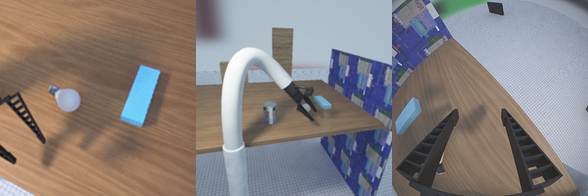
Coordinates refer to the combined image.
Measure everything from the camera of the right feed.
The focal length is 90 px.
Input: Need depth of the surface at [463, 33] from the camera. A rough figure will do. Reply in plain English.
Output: Estimated at 1814mm.
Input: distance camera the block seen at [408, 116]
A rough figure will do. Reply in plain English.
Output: Close to 220mm.
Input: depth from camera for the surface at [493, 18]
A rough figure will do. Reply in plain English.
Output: The camera is 1885mm from the surface at [493, 18].
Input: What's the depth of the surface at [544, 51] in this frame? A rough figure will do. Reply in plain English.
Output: The camera is 1204mm from the surface at [544, 51].
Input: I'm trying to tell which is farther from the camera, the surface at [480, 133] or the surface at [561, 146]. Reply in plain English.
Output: The surface at [561, 146].
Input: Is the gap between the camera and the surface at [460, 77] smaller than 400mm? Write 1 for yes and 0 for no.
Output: 1
